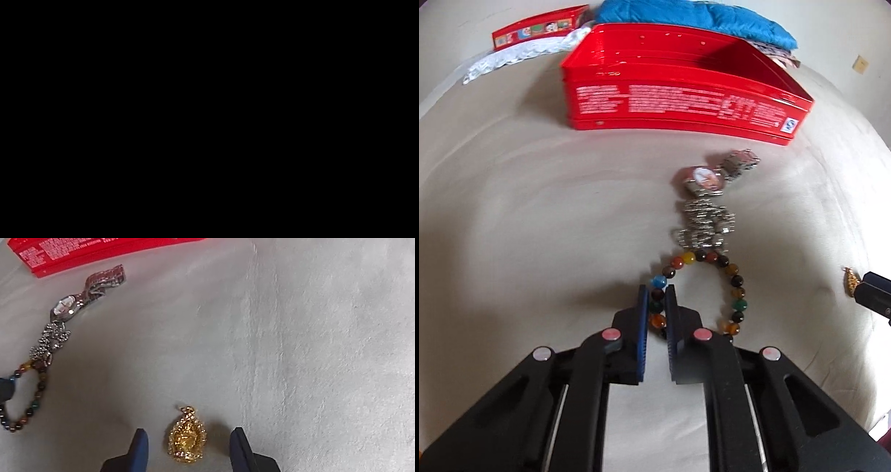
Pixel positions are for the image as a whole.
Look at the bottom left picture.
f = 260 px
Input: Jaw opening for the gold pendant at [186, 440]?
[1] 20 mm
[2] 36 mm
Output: [1]
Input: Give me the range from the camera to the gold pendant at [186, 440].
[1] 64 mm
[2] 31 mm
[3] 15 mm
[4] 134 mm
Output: [4]
